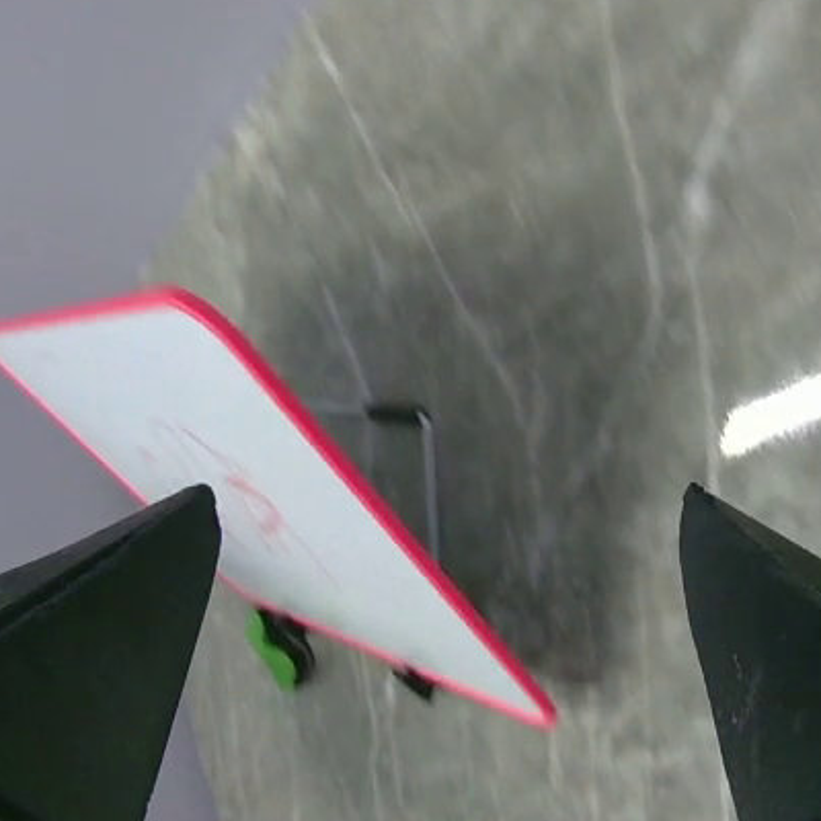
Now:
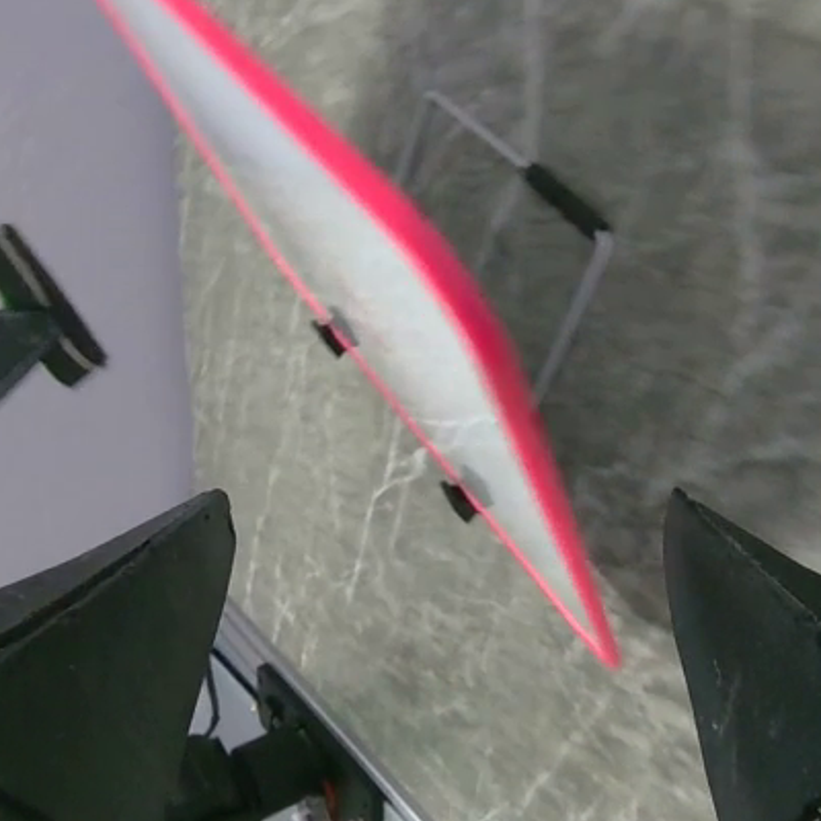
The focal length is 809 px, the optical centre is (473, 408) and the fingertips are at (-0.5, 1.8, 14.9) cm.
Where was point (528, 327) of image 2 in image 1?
[412, 517]
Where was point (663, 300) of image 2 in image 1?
[474, 433]
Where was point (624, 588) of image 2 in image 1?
[553, 670]
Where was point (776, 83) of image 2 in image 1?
[464, 272]
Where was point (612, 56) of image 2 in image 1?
[386, 314]
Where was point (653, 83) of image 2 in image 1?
[411, 313]
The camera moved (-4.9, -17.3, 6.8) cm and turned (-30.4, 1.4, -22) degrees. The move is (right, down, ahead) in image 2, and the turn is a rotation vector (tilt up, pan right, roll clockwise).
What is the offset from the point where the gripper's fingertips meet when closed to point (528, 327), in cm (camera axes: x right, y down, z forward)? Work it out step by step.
In image 1: (412, 517)
Lens distortion: small
Corrected for the turn = (412, 517) rotated by (30.4, -1.4, 22) degrees = (435, 41)
Shift in y = 41 - 327 = -286 px
Pixels from centre = 41 - 408 = -367 px
Depth = (focal length × move down - pixels from centre × move ahead) / shift = (809 × (-17.3) - (-367) × 6.8) / (-286) = (-13995.7 - (-2495.6)) / (-286) = -11500.1 / (-286) = 40.2 cm
Right of the camera = (x - centre x) × depth / focal length = (528 - 473) × 40.2 / 809 = 2.7 cm
Down from the camera = (y - centre y) × depth / focal length = (327 - 408) × 40.2 / 809 = -4.0 cm
From the fingertips = (right, down, depth) - fingertips = (2.7, -4.0, 40.2) - (-0.5, 1.8, 14.9) = (3.2, -5.8, 25.3) cm
Would closing now pinch that exact spot? no
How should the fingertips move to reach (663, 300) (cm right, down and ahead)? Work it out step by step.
In image 1: (474, 433)
Lens distortion: small
Corrected for the turn = (474, 433) rotated by (30.4, -1.4, 22) degrees = (533, -27)
Shift in y = -27 - 300 = -327 px
Pixels from centre = -27 - 408 = -435 px
Depth = (focal length × move down - pixels from centre × move ahead) / shift = (809 × (-17.3) - (-435) × 6.8) / (-327) = (-13995.7 - (-2958)) / (-327) = -11037.7 / (-327) = 33.8 cm
Right of the camera = (x - centre x) × depth / focal length = (663 - 473) × 33.8 / 809 = 7.9 cm
Down from the camera = (y - centre y) × depth / focal length = (300 - 408) × 33.8 / 809 = -4.5 cm
From the fingertips = (right, down, depth) - fingertips = (7.9, -4.5, 33.8) - (-0.5, 1.8, 14.9) = (8.4, -6.3, 18.9) cm
Would closing now pinch that exact spot? no
